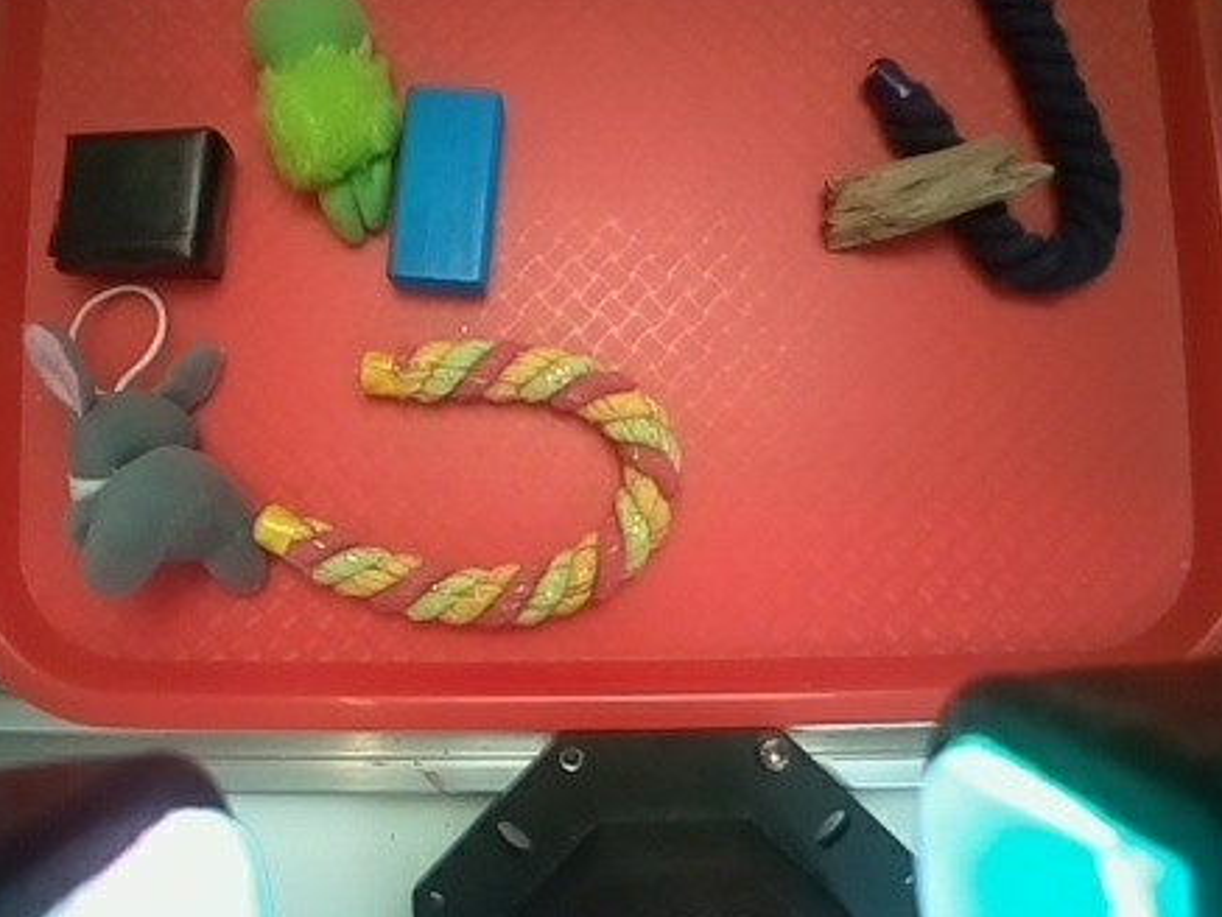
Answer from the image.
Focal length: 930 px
**A person facing the same way as the camera: which side of the grey bunny is the blue block seen at (x=443, y=188) on for them, right or left?
(1) left (2) right**
2

**To reach the grey bunny from the image centre, should the gripper move away from or towards the image's left edge?
(1) towards (2) away from**
1

